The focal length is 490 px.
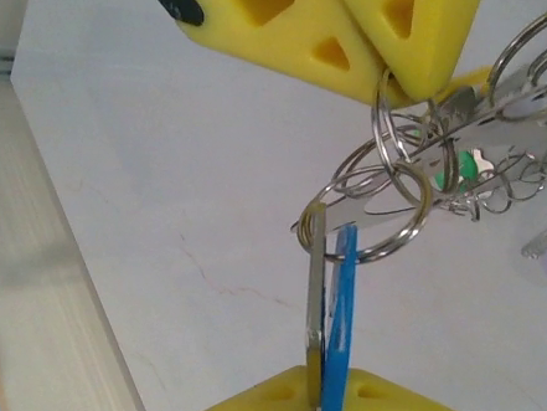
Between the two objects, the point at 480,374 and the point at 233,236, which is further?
the point at 233,236

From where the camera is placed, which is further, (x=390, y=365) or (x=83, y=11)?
(x=83, y=11)

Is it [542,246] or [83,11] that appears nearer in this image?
[542,246]

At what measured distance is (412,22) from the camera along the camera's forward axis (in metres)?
0.067

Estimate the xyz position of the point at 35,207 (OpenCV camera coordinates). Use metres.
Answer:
(-0.322, 0.004, 0.694)

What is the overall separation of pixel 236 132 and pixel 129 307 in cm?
28.7

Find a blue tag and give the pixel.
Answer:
[340, 291]

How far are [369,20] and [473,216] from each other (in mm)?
197

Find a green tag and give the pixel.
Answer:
[466,170]

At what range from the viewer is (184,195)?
1.477 feet

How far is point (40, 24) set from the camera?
0.633m

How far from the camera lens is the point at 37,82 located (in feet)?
2.201

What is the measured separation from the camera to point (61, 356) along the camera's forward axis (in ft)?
1.985

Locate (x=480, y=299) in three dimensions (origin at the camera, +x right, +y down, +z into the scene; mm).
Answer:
(110, 50, 249)

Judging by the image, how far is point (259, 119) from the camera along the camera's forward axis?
36.0cm

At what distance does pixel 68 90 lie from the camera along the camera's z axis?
60.0cm

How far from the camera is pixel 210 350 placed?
45.7cm

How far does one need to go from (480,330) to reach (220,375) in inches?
10.65

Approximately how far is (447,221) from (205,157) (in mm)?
225
